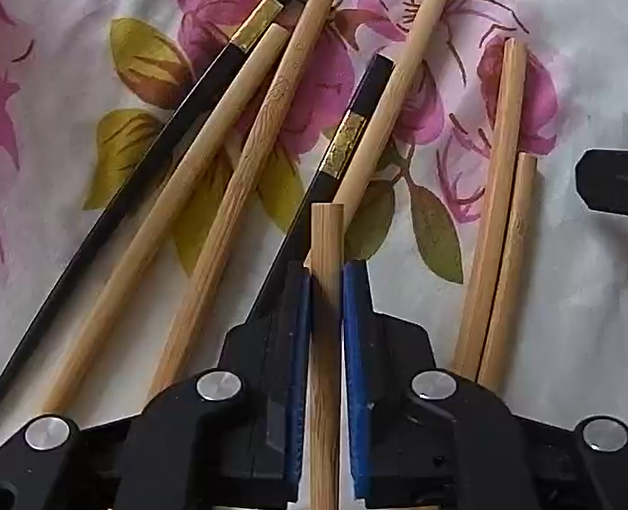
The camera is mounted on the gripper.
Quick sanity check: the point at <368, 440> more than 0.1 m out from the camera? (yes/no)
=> No.
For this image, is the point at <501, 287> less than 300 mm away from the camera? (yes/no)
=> Yes.
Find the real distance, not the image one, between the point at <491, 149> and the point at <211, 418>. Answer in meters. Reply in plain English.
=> The estimated distance from the point at <211, 418> to the point at <491, 149> is 0.131 m.
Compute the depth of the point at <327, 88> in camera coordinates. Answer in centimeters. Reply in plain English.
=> The point at <327, 88> lies at roughly 16.3 cm from the camera.
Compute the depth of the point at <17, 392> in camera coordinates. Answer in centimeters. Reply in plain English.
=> Looking through the camera, the point at <17, 392> is about 14.8 cm away.
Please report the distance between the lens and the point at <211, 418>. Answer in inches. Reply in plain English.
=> The distance from the camera to the point at <211, 418> is 2.9 in.
